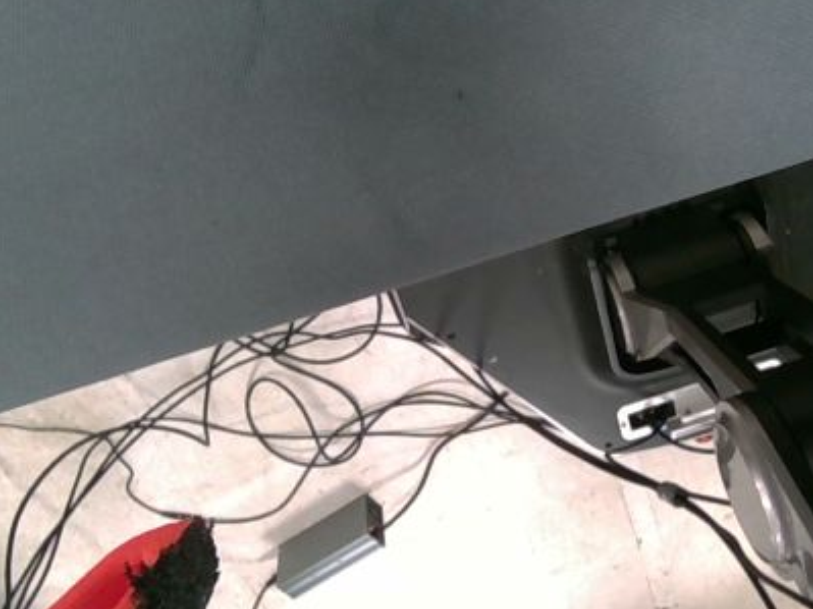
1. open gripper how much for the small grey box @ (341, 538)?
3.8 in
